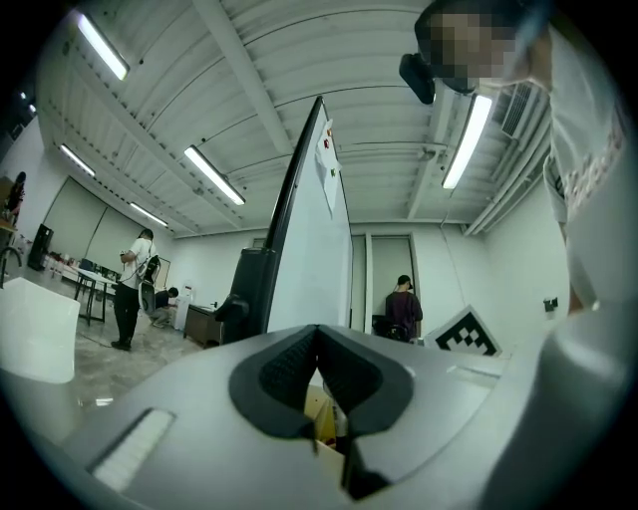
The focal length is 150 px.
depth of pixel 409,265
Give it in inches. 91.8 in
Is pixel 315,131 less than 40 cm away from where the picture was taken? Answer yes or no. Yes
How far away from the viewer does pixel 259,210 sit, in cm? 283.7 cm
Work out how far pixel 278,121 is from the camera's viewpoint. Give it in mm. 1240 mm
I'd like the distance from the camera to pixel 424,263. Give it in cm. 215.0 cm
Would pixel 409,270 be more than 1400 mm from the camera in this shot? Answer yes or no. Yes
